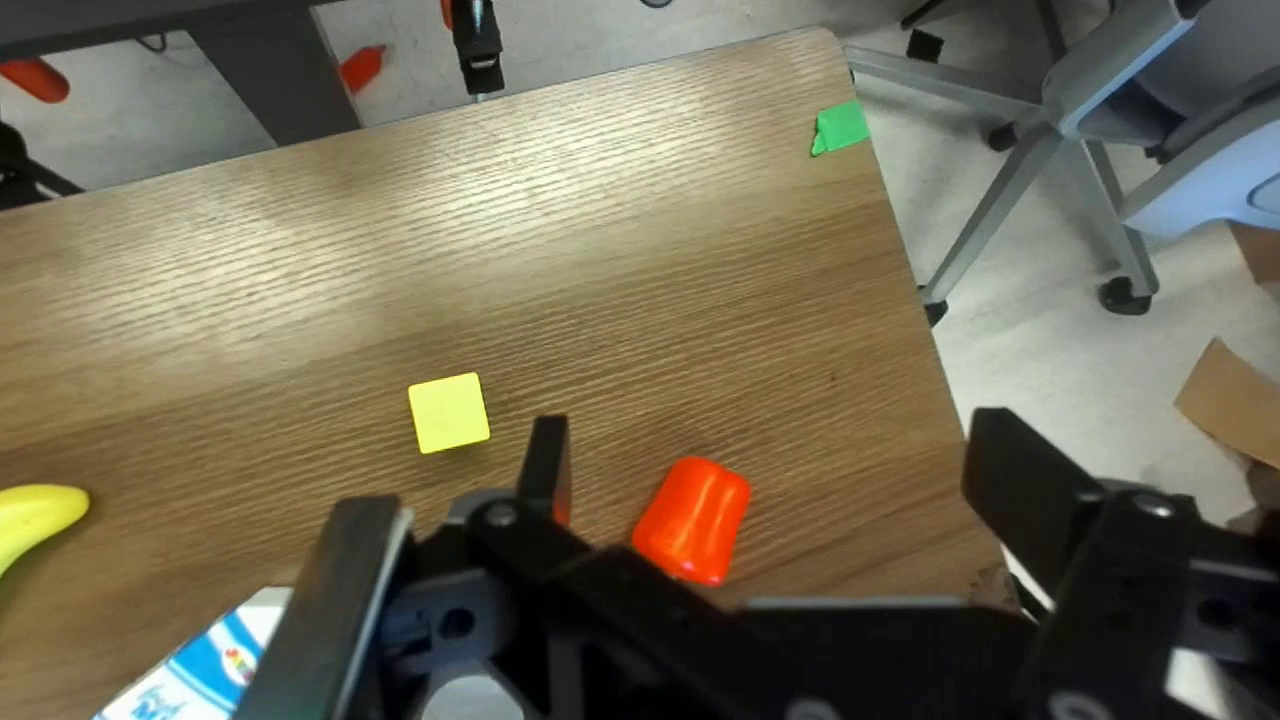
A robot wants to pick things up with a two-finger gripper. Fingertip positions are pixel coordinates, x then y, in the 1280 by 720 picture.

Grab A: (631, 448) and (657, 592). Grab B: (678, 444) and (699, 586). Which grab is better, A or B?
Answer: B

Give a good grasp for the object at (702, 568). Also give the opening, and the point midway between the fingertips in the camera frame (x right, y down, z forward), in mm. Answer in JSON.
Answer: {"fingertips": [[640, 476], [742, 542]], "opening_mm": 67, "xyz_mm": [26, 78, 386]}

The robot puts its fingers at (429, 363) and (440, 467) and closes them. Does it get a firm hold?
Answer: Yes

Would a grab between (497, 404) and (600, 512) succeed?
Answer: No

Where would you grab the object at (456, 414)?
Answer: [[395, 425], [506, 399]]

